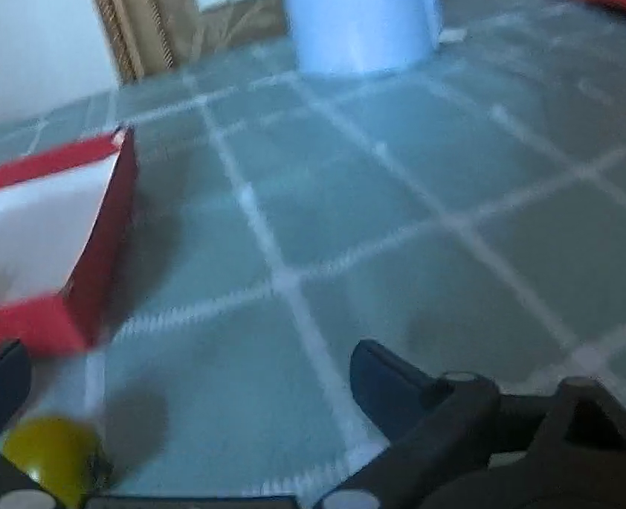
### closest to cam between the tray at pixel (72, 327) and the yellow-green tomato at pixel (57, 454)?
The yellow-green tomato.

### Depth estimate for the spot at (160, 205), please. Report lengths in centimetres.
Approx. 34.2cm.

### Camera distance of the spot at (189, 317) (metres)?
Approx. 0.243m.

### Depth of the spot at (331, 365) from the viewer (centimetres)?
Approx. 20.6cm.

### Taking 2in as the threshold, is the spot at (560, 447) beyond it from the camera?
Yep.

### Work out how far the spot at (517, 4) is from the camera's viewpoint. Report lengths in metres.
Approx. 0.625m.

